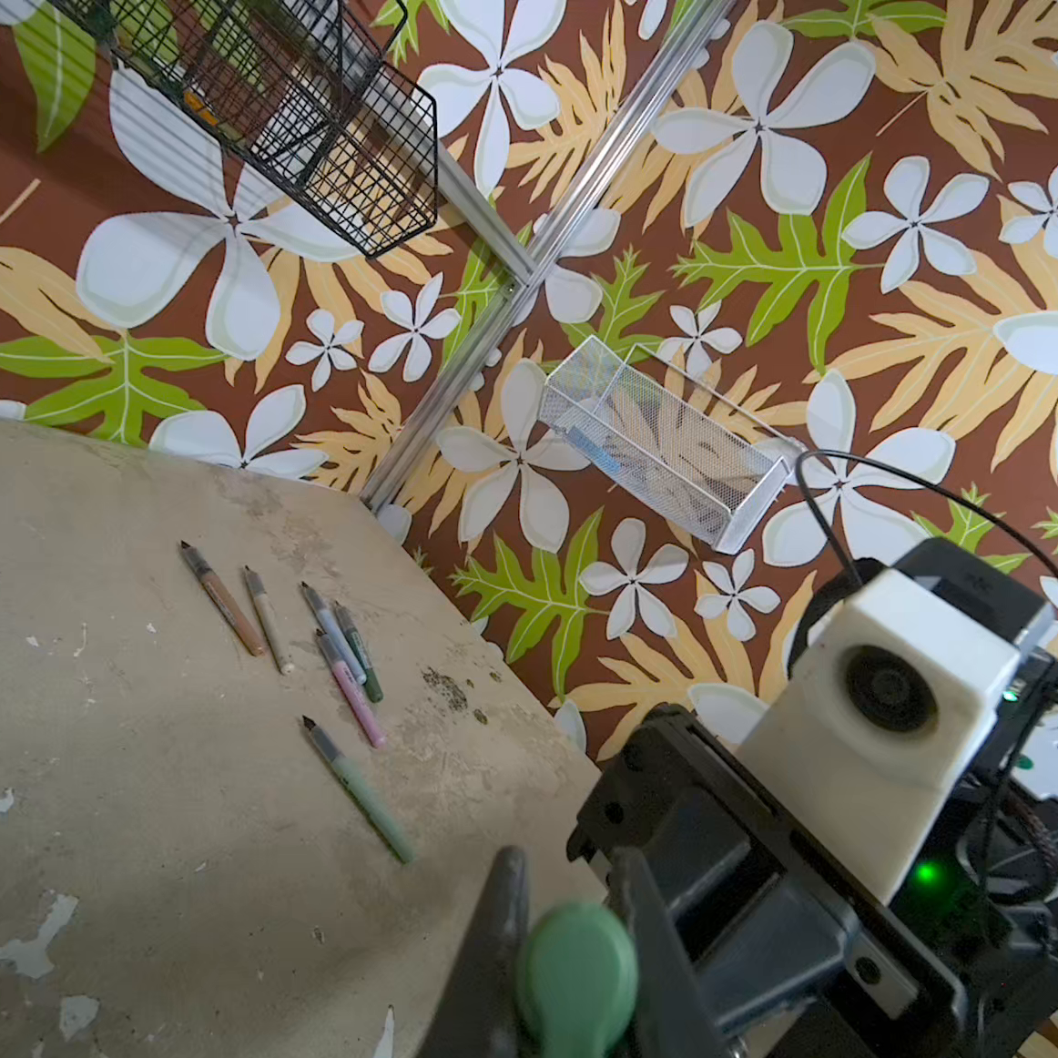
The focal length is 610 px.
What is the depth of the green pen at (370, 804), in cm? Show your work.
Actual span ≈ 12.2 cm
Opposite edges: (303, 716), (412, 859)
Span in pixels = sqrt((412 - 303)^2 + (859 - 716)^2) = 180 px
Depth = focal length * actual span / span in pixels = 610 * 12.2 / 180 = 41.3 cm
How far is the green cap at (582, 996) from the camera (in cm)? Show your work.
Actual span ≈ 1.2 cm
Opposite edges: (517, 996), (635, 996)
Span in pixels = 635 - 517 = 118 px
Depth = focal length * actual span / span in pixels = 610 * 1.2 / 118 = 6.2 cm
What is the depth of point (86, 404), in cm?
56.1
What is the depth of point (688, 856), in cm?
15.3
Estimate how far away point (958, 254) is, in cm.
67.9
